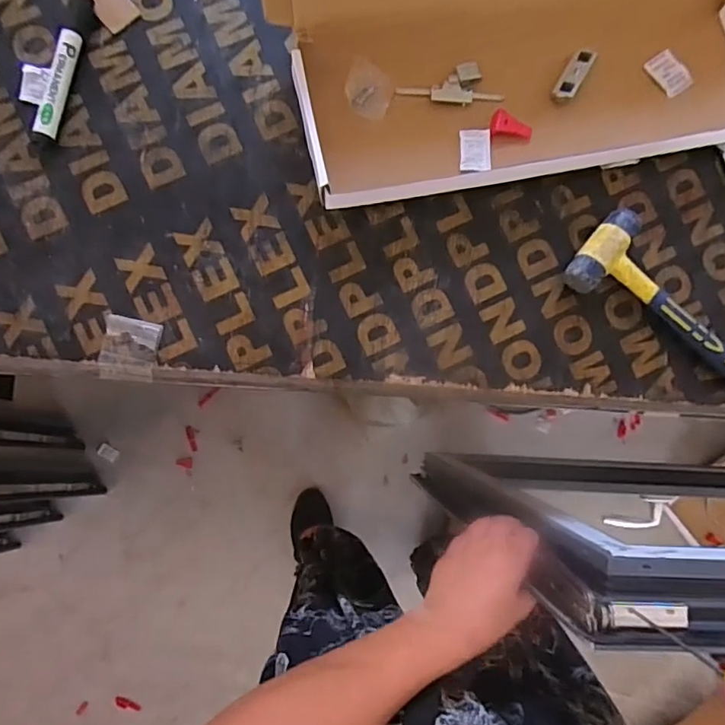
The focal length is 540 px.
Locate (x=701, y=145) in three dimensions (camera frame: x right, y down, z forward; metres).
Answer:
(0.311, -0.199, 0.510)

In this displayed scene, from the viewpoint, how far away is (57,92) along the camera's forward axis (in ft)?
1.454

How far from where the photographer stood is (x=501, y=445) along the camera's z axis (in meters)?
1.334

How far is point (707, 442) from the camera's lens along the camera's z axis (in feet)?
4.504

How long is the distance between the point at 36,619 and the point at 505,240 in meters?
1.339

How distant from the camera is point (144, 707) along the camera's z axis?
3.808ft

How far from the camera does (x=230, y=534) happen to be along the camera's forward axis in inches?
47.40

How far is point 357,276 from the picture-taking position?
1.547ft

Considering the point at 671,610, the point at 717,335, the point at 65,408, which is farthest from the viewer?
the point at 65,408

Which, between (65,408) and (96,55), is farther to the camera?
(65,408)

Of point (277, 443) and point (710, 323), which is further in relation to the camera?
point (277, 443)

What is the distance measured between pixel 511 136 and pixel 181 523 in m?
1.045

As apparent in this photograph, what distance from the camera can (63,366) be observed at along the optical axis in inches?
17.64

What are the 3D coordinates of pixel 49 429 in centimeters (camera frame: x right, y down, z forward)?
(-64.7, 13.8, 109.9)

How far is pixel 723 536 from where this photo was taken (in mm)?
1384

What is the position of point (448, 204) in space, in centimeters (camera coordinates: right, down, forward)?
(7.5, -13.9, 48.2)

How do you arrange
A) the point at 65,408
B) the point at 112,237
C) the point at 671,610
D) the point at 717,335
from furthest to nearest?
the point at 65,408, the point at 717,335, the point at 112,237, the point at 671,610

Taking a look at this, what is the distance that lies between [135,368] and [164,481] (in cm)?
83.1

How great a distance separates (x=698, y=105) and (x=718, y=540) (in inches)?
48.62

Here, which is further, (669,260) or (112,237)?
(669,260)

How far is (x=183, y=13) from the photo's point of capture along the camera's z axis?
471mm

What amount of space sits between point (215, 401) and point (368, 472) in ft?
1.285

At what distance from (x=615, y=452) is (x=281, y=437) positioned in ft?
2.747
